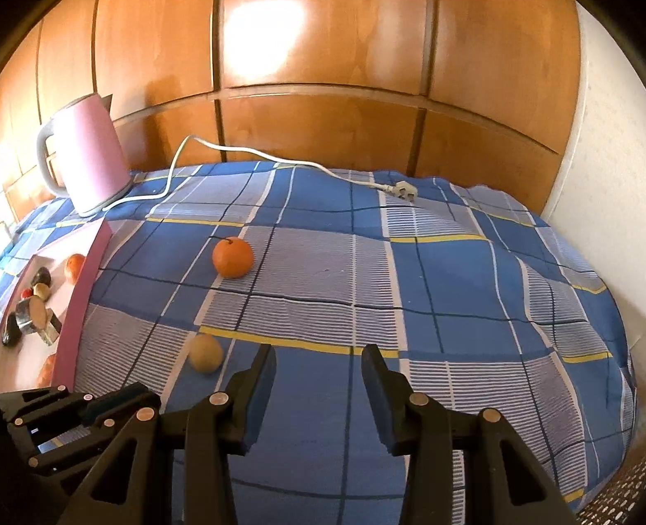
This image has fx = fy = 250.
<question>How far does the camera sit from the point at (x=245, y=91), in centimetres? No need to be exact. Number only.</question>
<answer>40</answer>
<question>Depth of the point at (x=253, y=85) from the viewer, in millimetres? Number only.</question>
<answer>389</answer>
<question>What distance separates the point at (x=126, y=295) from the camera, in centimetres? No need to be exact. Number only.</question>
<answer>21</answer>
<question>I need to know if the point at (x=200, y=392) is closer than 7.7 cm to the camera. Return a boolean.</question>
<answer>false</answer>
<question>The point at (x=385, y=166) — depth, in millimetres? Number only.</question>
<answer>475</answer>
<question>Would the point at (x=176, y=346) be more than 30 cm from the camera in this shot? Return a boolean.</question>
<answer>false</answer>
